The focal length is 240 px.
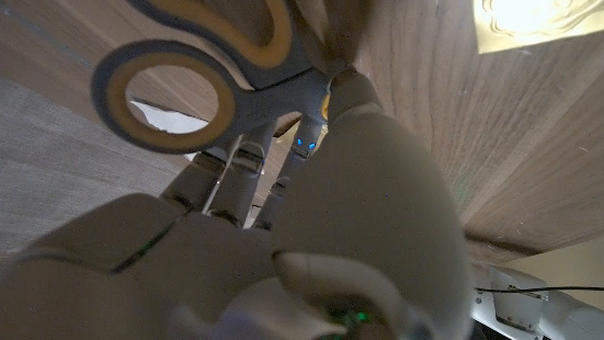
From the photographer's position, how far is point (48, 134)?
405 millimetres

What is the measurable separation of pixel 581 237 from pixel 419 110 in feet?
0.88

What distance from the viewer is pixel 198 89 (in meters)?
0.21

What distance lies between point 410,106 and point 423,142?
0.04 m

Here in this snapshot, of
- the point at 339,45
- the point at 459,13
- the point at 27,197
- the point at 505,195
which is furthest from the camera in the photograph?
the point at 27,197

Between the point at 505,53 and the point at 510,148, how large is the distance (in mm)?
84

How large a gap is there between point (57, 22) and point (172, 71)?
86 mm

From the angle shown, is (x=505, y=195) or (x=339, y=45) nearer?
(x=339, y=45)

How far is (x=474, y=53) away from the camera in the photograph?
0.11 metres

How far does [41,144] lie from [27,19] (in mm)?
305

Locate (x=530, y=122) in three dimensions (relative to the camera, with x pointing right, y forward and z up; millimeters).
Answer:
(126, 136, 24)

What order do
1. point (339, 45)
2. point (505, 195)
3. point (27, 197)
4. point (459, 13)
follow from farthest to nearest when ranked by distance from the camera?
1. point (27, 197)
2. point (505, 195)
3. point (339, 45)
4. point (459, 13)

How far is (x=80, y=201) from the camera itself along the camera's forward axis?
451 mm

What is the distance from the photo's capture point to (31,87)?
0.37m

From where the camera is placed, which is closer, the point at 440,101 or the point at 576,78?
the point at 576,78

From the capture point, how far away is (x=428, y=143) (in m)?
0.19

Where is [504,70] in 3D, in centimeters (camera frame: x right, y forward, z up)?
(9.2, 11.3, 4.2)

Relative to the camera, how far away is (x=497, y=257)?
1.566 ft

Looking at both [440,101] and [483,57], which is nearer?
[483,57]

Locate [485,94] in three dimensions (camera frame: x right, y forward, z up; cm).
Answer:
(9.6, 12.9, 3.6)

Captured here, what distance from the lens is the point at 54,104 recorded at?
408 millimetres

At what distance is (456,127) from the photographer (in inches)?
6.28

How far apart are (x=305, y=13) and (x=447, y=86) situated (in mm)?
82
